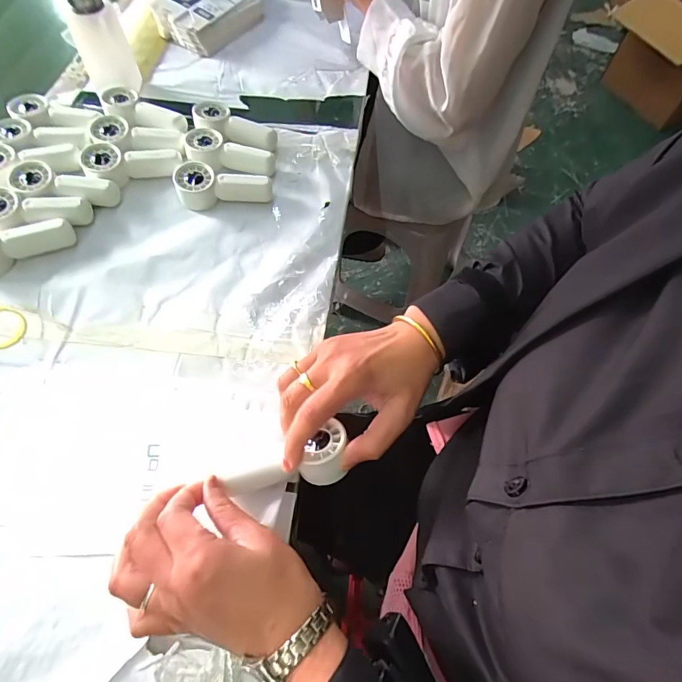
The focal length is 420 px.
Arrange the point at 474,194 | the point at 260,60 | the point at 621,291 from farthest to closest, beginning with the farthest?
1. the point at 474,194
2. the point at 260,60
3. the point at 621,291

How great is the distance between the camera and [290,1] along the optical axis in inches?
29.12

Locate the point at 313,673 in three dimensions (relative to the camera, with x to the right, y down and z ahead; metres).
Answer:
(-0.015, 0.190, 0.239)

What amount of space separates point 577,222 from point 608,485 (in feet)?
0.90

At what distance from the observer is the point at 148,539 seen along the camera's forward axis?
272mm

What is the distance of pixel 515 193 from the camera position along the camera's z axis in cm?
151.5

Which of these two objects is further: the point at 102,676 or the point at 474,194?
the point at 474,194

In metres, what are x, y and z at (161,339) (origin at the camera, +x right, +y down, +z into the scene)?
(-0.181, -0.001, 0.420)

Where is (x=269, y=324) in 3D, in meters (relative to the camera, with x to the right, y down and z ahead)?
(-0.074, -0.018, 0.436)

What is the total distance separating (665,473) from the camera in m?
0.15

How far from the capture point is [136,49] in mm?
641

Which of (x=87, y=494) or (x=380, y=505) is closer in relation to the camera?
(x=87, y=494)

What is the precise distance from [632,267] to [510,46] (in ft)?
1.59

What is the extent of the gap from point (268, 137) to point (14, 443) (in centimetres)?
43.4

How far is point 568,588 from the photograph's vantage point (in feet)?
0.52

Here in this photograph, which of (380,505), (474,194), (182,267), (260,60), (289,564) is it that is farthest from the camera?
(474,194)

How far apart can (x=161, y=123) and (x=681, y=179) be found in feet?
1.85

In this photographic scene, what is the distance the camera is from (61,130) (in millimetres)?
515

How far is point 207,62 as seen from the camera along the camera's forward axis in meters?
0.65

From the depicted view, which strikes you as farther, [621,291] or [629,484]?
[621,291]

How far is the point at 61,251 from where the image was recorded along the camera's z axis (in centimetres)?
46.2

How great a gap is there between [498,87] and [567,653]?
0.64 m

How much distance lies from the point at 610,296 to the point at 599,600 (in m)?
0.12
